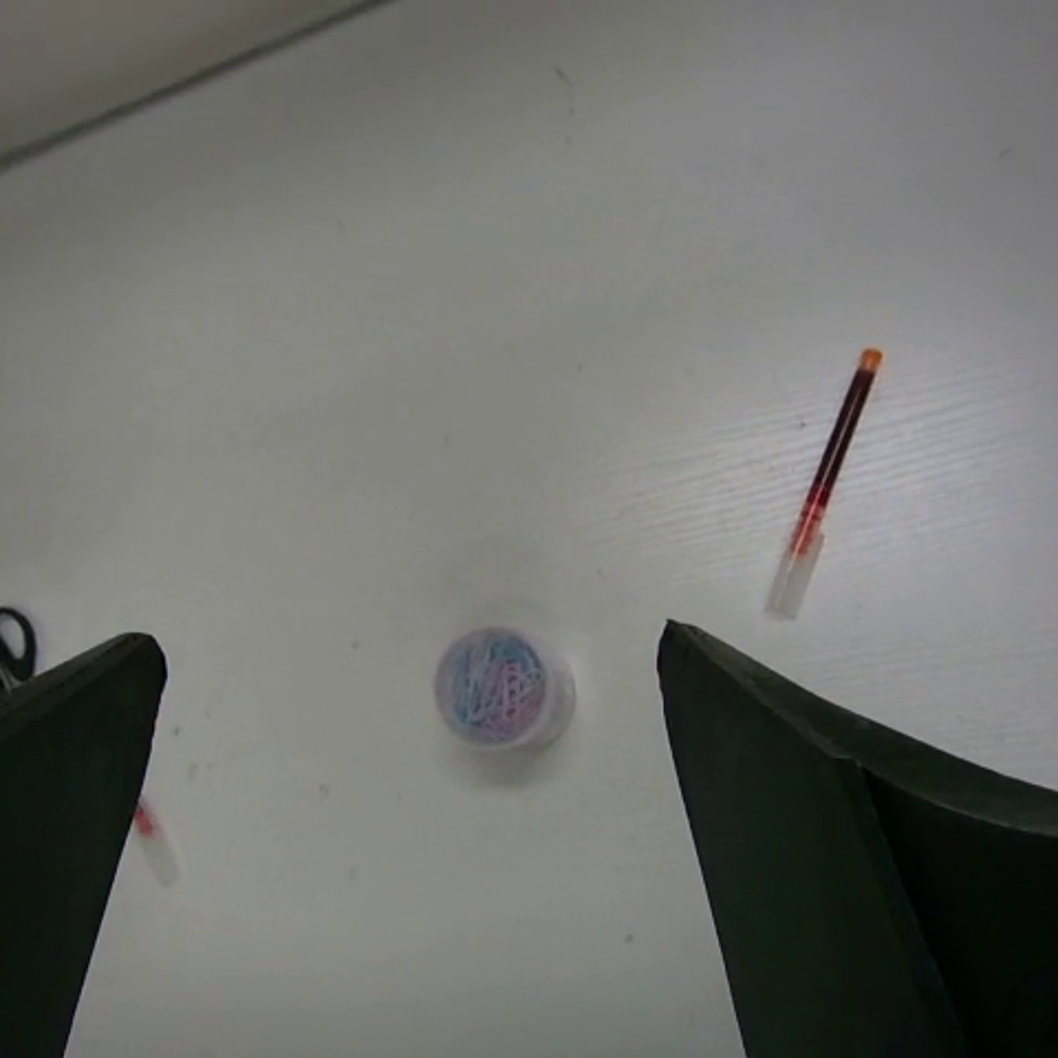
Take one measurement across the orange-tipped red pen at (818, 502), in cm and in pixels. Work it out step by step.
True span ≈ 14.4 cm
Edge pixels: (779, 613), (874, 349)
Apparent span = √((874 − 779)² + (613 − 349)²) = 281 px
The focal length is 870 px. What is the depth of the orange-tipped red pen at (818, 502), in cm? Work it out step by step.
Distance from the camera = focal length × true span ÷ apparent span = 870 × 14.4 ÷ 281 = 44.6 cm
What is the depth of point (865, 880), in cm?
7.7
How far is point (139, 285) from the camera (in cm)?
63.8
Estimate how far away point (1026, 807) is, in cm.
7.1
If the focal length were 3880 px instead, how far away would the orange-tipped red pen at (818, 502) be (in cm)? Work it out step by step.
Distance from the camera = focal length × true span ÷ apparent span = 3880 × 14.4 ÷ 281 = 198.8 cm
